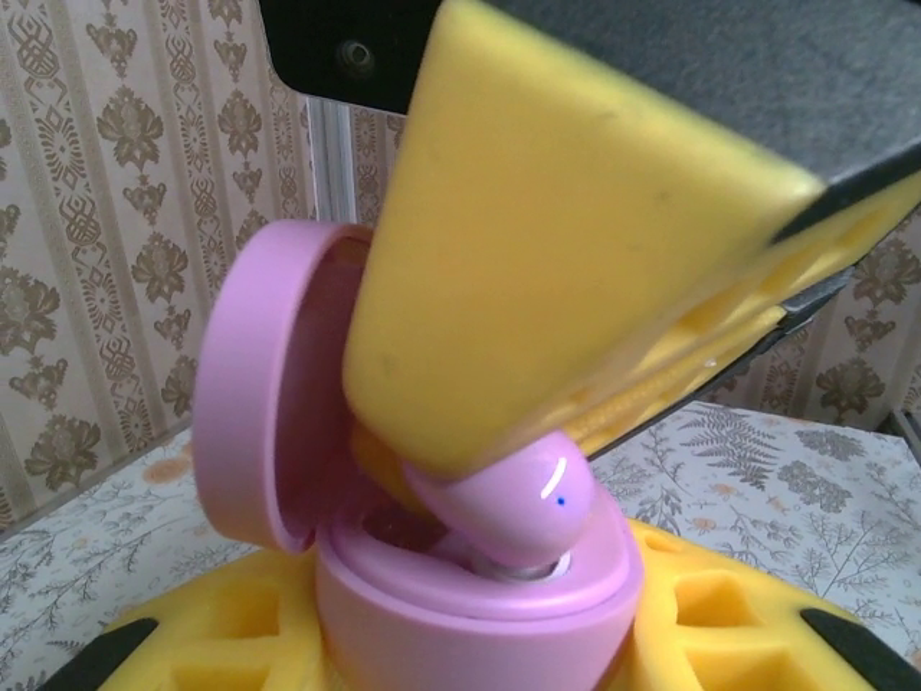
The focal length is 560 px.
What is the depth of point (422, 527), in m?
0.065
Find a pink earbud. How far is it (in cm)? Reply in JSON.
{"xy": [511, 510], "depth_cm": 5.1}
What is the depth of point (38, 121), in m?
0.449
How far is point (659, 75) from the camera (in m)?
0.043
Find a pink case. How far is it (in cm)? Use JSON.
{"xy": [475, 596], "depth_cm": 5.2}
